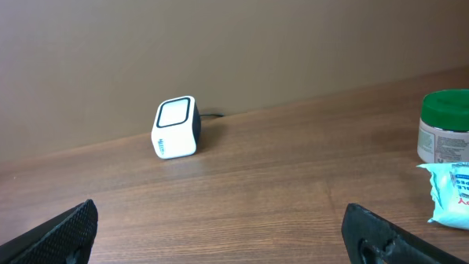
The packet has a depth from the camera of 26.1 centimetres.
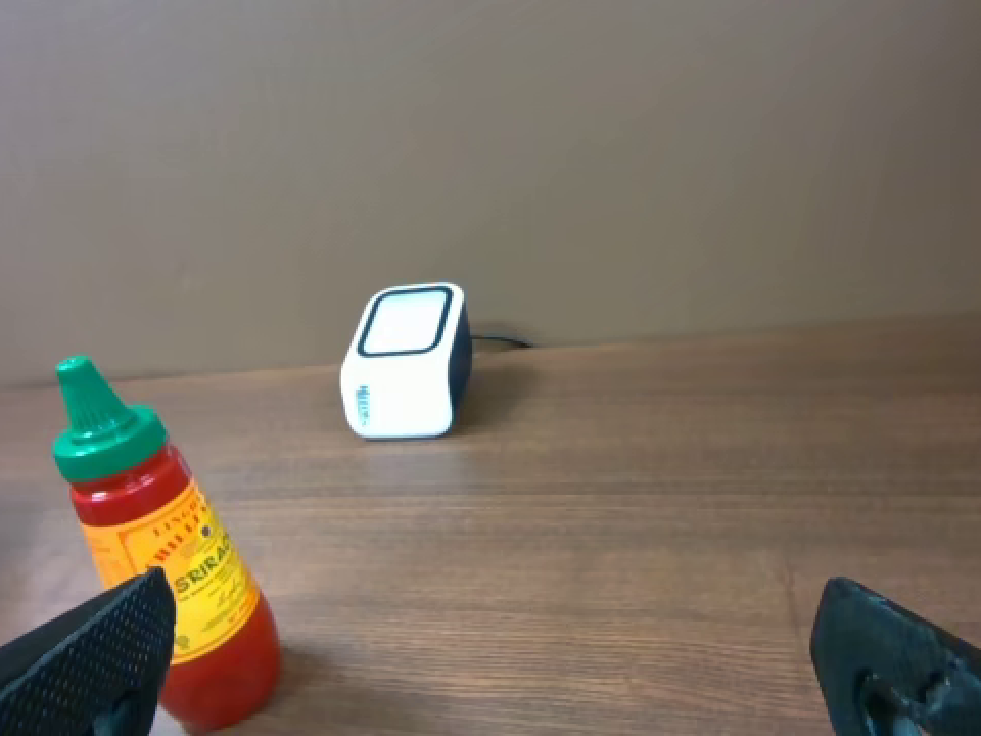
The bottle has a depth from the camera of 26.4 centimetres.
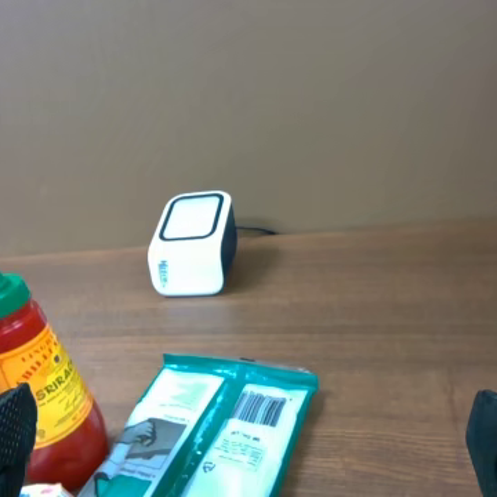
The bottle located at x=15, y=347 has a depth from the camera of 26.2 centimetres.
